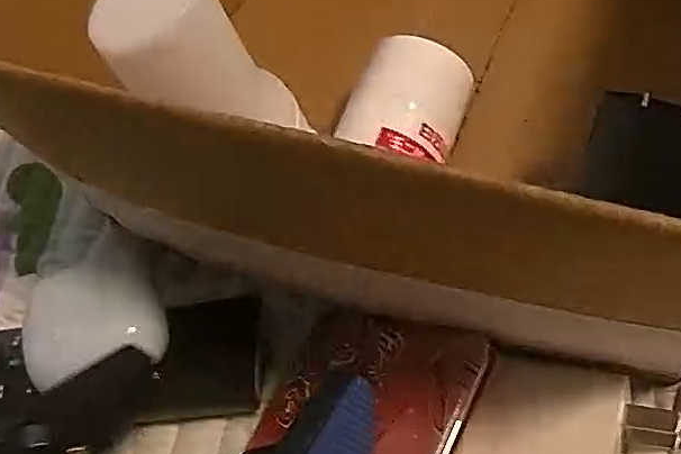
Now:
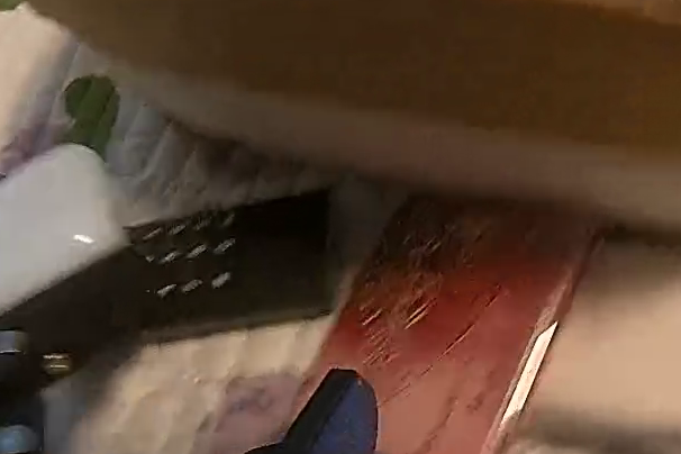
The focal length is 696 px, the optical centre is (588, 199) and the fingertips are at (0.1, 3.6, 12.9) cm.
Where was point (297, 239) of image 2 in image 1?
[226, 344]
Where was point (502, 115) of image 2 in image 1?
[405, 260]
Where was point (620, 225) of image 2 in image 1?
[519, 345]
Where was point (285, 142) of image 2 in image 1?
[215, 254]
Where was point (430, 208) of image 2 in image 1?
[347, 323]
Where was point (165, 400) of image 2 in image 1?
out of view
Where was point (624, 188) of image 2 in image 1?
[522, 319]
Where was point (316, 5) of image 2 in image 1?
[234, 162]
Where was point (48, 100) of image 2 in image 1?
out of view
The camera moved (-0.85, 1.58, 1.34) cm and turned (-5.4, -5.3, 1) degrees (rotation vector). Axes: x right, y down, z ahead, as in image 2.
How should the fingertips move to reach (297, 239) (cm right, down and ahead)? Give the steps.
In image 1: (226, 344)
Lens distortion: too large to triangulate
Depth by eye ≈ 18.1 cm
Right of the camera ≈ -8.1 cm
Down from the camera ≈ 1.1 cm
Offset = (right, down, depth) - fingertips = (-8.1, 1.1, 18.1) - (0.1, 3.6, 12.9) = (-8.2, -2.5, 5.2) cm
Is that point where the fingertips would close? no
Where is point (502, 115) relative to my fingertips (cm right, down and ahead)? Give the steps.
In image 1: (405, 260)
Lens distortion: small
Corrected for the turn = (405, 260) rotated by (5.4, 5.3, -1) degrees = (473, 196)
Parallax in y = 196 - 115 = 81 px
Pixels from centre = 196 - 199 = -3 px
Depth = (focal length × move down - pixels from centre × move ahead) / parallax = (696 × 1.58 - (-3) × 1.34) / 81 = (1099.68 - (-4.02)) / 81 = 1103.7 / 81 = 13.6 cm
Right of the camera = (x - centre x) × depth / focal length = (502 - 588) × 13.6 / 696 = -1.7 cm
Down from the camera = (y - centre y) × depth / focal length = (115 - 199) × 13.6 / 696 = -1.6 cm
Offset = (right, down, depth) - fingertips = (-1.7, -1.6, 13.6) - (0.1, 3.6, 12.9) = (-1.8, -5.2, 0.7) cm
Is that point where the fingertips would close? no
